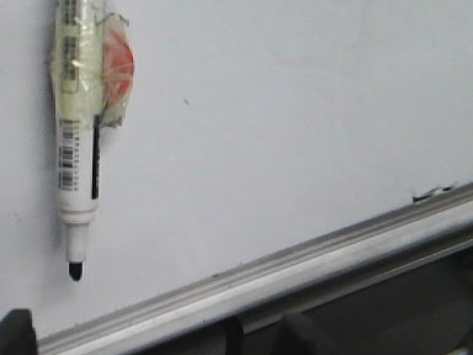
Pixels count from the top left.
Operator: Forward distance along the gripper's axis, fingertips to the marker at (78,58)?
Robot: ~0.099 m
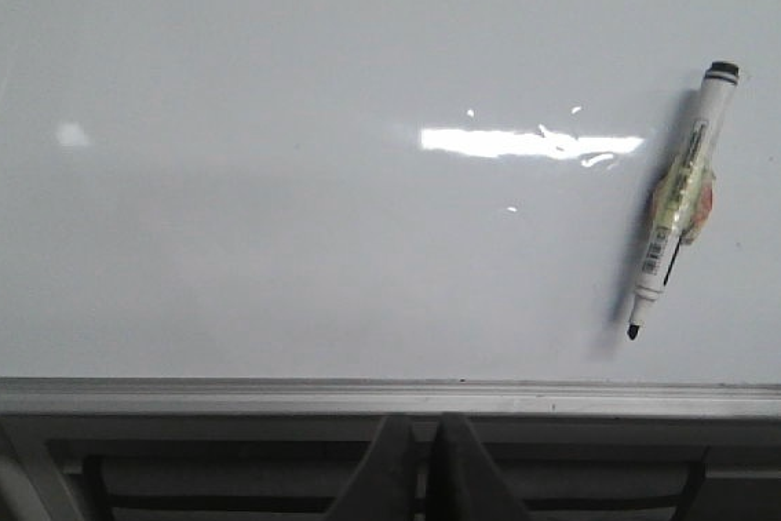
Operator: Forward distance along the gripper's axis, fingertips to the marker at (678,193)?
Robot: ~0.213 m
